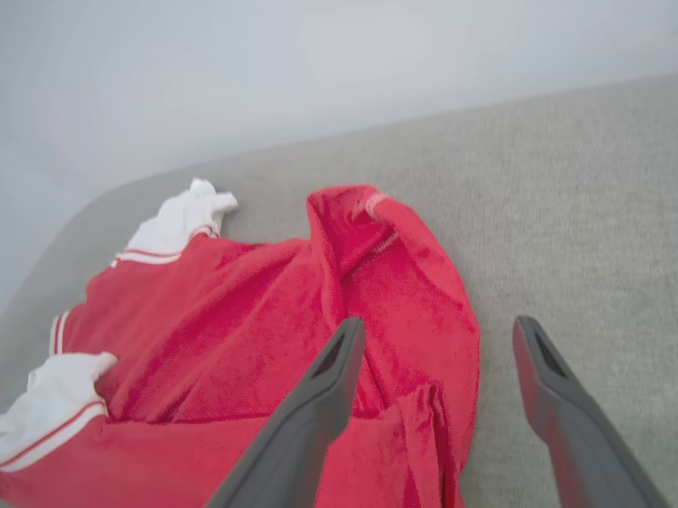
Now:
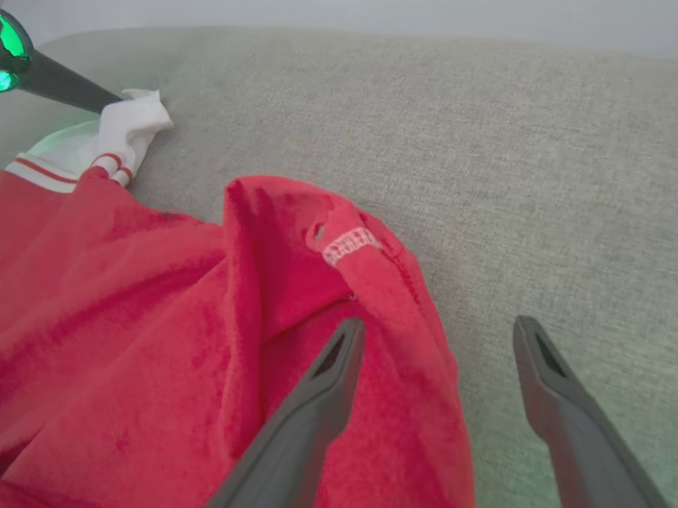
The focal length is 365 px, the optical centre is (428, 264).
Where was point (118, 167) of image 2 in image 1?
[211, 232]
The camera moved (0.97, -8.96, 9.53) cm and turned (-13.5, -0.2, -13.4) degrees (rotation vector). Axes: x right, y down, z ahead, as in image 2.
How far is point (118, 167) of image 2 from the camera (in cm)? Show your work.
In image 1: (211, 232)
Lens distortion: too large to triangulate
Estimated depth ≈ 20.7 cm
